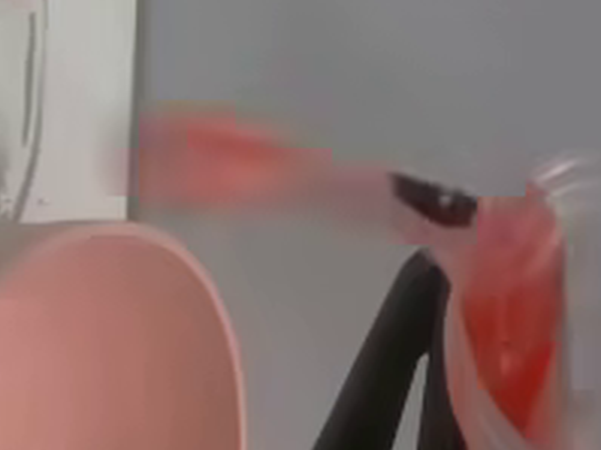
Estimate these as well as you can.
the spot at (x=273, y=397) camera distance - 34.0 centimetres
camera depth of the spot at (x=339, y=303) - 32.6 centimetres
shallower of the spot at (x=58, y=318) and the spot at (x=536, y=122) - the spot at (x=58, y=318)
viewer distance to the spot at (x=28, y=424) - 26.5 centimetres
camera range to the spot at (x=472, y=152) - 30.3 centimetres
